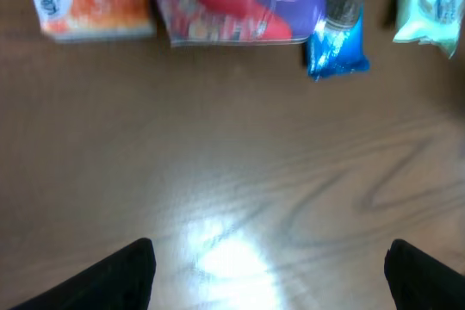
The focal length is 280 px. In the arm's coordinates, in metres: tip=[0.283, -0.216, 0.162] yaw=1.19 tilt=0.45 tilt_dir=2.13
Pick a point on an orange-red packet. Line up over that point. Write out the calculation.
Orange-red packet: at (74, 20)
Going straight down, the gripper lands at: (217, 174)
Gap right in the picture ~ -0.099 m
Gap up in the picture ~ 0.116 m
Picture right, in the arm's axes = (cos(yaw), sin(yaw)) = (cos(1.19), sin(1.19)) = (0.372, 0.928)
Picture up, in the arm's axes = (-sin(yaw), cos(yaw)) = (-0.928, 0.372)
Move = gap right * picture right + gap up * picture up = -0.099 * (0.372, 0.928) + 0.116 * (-0.928, 0.372) = (-0.144, -0.049) m
New position = tip + move = (0.283, -0.216) + (-0.144, -0.049) = (0.139, -0.265) m
Length of the move = sqrt((-0.144)**2 + (-0.049)**2) = 0.152 m
Lined up to begin with (within 0.02 m)? 0.152 >= 0.02, so no
